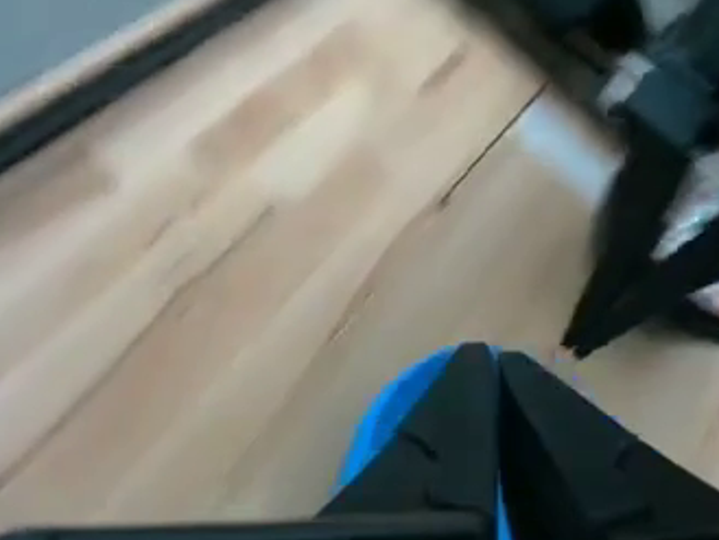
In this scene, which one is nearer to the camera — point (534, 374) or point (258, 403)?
point (534, 374)

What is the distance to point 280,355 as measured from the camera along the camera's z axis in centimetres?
49.5

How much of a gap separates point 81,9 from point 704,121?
5.349 feet

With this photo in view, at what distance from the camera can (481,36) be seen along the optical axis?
72.7 centimetres

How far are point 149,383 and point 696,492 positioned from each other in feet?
1.407

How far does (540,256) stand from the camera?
41.6 centimetres

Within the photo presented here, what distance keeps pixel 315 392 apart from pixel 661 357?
229 mm

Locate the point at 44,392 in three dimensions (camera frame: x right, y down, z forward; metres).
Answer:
(-0.182, 0.071, 0.435)

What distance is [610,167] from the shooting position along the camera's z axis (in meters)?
0.477

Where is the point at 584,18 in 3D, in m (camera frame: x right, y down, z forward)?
(0.075, -0.083, 0.226)

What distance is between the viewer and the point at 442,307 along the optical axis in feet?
1.245

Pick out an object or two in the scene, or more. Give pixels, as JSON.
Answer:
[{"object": "blue bowl", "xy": [387, 429]}]

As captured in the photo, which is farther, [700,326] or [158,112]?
[158,112]

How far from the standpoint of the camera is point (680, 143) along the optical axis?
0.200 m

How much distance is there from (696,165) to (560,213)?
0.233 m

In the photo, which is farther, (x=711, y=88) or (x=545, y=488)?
(x=711, y=88)

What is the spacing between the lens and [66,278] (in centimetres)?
46.8

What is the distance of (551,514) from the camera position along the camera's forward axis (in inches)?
2.91
